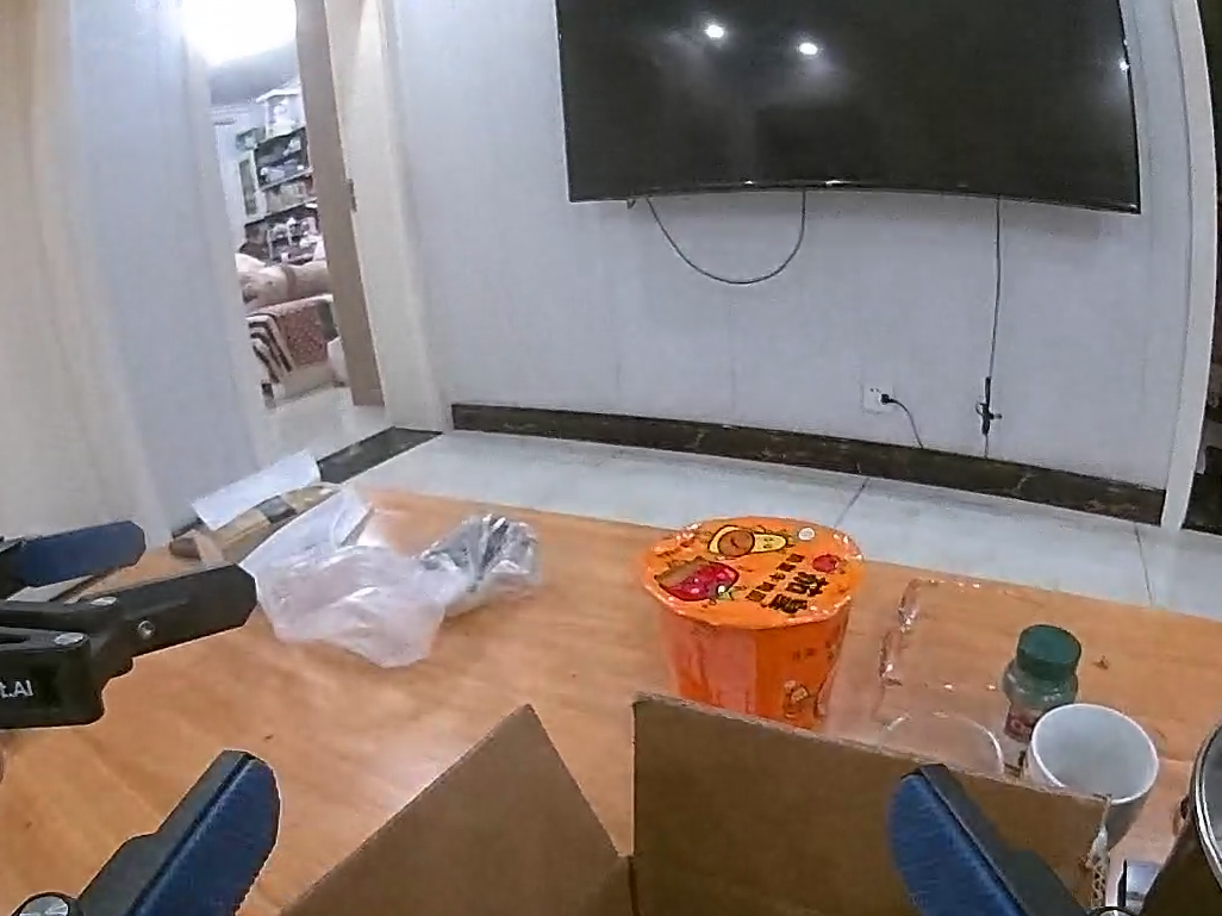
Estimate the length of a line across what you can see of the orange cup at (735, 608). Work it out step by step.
True size: about 12.0 cm
Endpoints: (647, 588), (843, 633)
Size in the image = sqrt((843 - 647)^2 + (633 - 588)^2) = 201 px
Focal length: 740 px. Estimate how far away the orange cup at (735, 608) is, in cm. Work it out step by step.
Distance from the camera = focal length * true size / size in the image = 740 * 12.0 / 201 = 44.2 cm
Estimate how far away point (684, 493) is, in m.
2.017
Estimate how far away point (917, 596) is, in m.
0.578
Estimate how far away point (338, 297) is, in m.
2.958
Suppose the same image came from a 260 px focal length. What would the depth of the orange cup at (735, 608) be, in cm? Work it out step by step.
Distance from the camera = focal length * true size / size in the image = 260 * 12.0 / 201 = 15.5 cm
